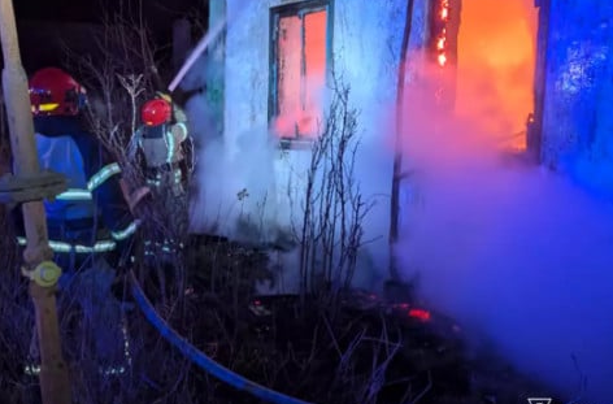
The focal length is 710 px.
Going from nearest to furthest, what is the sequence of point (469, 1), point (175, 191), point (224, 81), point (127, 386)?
point (127, 386) < point (175, 191) < point (469, 1) < point (224, 81)

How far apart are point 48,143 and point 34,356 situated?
3.99 ft

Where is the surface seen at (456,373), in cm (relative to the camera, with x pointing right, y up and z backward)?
(102, -117, -483)

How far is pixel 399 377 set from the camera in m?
4.65

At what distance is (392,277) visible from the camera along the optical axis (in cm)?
671

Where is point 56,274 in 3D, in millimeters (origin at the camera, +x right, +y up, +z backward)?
(-862, -251, -2500)

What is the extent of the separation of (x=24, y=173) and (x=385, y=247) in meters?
4.84

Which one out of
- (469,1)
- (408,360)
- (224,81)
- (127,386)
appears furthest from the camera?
(224,81)

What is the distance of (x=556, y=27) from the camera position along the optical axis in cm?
531

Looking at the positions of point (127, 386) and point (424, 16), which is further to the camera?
point (424, 16)

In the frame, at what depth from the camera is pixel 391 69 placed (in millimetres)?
6913

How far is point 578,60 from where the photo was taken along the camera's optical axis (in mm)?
5142

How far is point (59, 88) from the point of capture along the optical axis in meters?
4.41

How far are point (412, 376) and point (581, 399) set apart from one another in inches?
41.2

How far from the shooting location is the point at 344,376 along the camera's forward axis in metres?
3.81

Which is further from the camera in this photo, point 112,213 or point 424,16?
point 424,16

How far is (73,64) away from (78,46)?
2.26 metres

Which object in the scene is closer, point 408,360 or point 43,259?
point 43,259

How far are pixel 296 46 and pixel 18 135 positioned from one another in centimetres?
639

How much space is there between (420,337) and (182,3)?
15.6 meters

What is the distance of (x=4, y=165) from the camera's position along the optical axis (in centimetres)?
810

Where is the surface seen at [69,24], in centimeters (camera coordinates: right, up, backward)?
(-677, 509, -2065)

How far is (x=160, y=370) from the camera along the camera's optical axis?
11.7 feet
